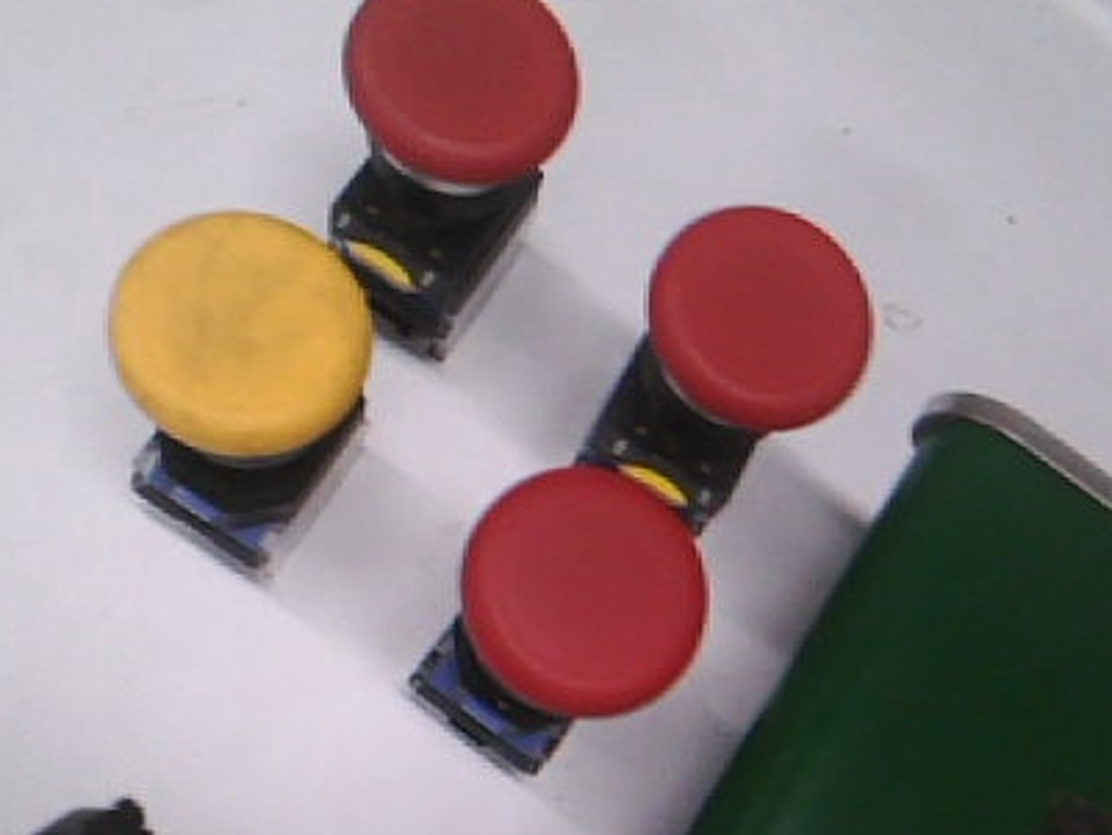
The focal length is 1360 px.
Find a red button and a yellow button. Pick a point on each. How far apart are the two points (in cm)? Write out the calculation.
Red button: pixel (580, 570), depth ≈ 20.5 cm
Yellow button: pixel (242, 334), depth ≈ 20.2 cm
Gap across the image ≈ 6.1 cm
Depth gap = 20.5 − 20.2 = 0.3 cm
Distance = √(gap across the image² + depth gap²) = √(6.1² + 0.3²) = 6.1 cm
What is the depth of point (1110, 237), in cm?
32.8
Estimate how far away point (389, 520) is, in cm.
27.7
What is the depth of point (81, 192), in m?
0.280
